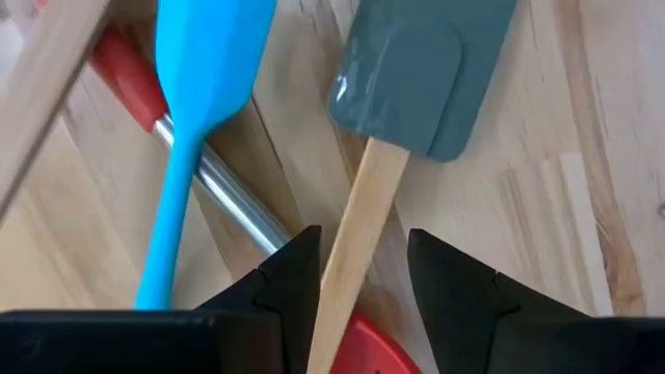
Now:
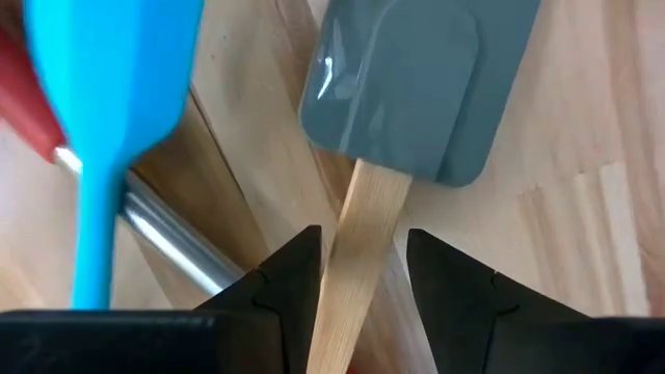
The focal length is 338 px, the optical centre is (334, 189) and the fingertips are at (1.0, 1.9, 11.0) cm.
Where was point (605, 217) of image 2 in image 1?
[566, 195]
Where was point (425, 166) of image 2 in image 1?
[420, 143]
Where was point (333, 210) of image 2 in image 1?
[348, 178]
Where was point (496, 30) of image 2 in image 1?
[474, 47]
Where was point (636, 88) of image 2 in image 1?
[587, 90]
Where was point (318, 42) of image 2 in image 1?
[343, 53]
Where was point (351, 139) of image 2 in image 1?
[365, 122]
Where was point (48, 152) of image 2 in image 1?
[148, 125]
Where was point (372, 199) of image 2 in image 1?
[378, 171]
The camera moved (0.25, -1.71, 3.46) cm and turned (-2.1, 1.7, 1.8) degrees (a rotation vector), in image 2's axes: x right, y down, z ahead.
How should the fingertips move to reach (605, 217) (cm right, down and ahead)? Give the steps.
In image 1: (566, 195)
Lens distortion: small
With the camera's turn undone = (566, 195) rotated by (2.1, -1.7, -1.8) degrees = (552, 176)
Parallax in x = 552 - 605 = -53 px
Pixels from centre = 552 - 334 = 218 px
Depth = (focal length * move right - pixels from centre * move ahead) / parallax = (338 * 0.25 - 218 * 3.46) / (-53) = (84.5 - 754.28) / (-53) = -669.78 / (-53) = 12.6 cm
Right of the camera ≈ 10.3 cm
Down from the camera ≈ 1.1 cm
From the fingertips = (right, down, depth) - fingertips = (10.3, 1.1, 12.6) - (1.0, 1.9, 11.0) = (9.3, -0.8, 1.6) cm
Between the fingers? no
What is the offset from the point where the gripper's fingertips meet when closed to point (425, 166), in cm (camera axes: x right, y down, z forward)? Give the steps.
In image 1: (420, 143)
Lens distortion: small
With the camera's turn undone = (420, 143) rotated by (2.1, -1.7, -1.8) degrees = (408, 128)
Parallax in y = 128 - 166 = -38 px
Pixels from centre = 128 - 189 = -61 px
Depth = (focal length * move down - pixels from centre * move ahead) / parallax = (338 * (-1.71) - (-61) * 3.46) / (-38) = (-577.98 - (-211.06)) / (-38) = -366.92 / (-38) = 9.7 cm
Right of the camera = (x - centre x) * depth / focal length = (425 - 334) * 9.7 / 338 = 2.6 cm
Down from the camera = (y - centre y) * depth / focal length = (166 - 189) * 9.7 / 338 = -0.7 cm
From the fingertips = (right, down, depth) - fingertips = (2.6, -0.7, 9.7) - (1.0, 1.9, 11.0) = (1.6, -2.6, -1.3) cm
Between the fingers? no
